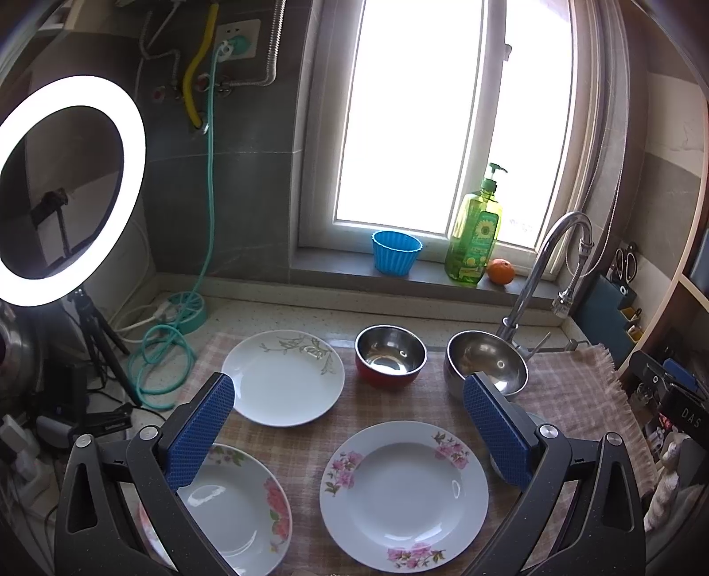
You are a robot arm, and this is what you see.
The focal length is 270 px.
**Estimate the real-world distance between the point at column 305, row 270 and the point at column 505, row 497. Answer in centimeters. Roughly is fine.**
55 centimeters

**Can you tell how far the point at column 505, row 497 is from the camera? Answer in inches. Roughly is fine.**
10 inches

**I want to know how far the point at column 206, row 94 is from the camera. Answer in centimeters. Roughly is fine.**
34 centimeters

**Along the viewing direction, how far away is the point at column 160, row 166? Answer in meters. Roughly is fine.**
0.42 meters

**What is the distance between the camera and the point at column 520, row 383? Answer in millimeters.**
347 millimeters

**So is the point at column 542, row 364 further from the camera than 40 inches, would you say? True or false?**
false

